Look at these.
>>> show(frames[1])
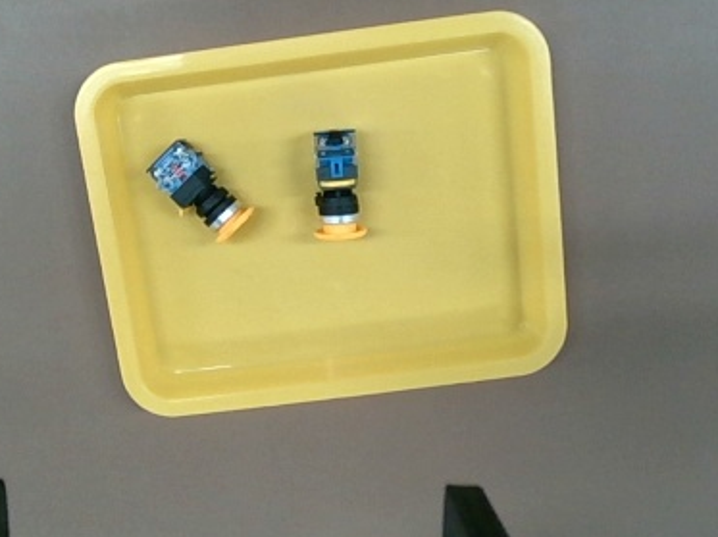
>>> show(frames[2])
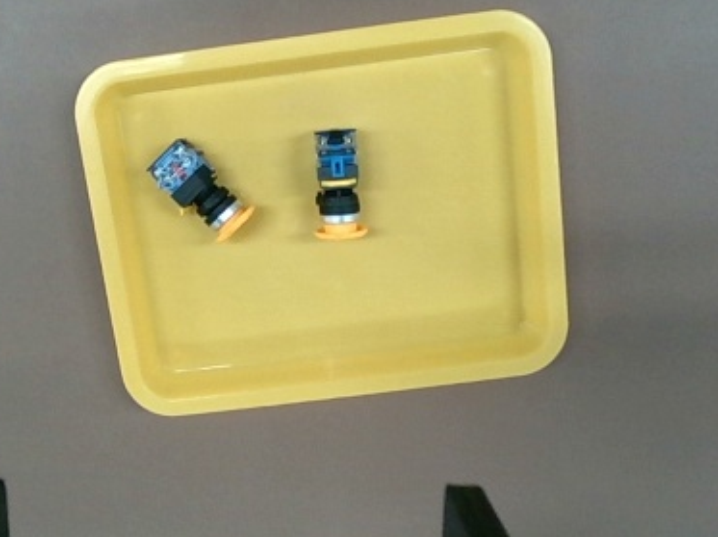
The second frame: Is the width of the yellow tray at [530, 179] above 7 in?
yes
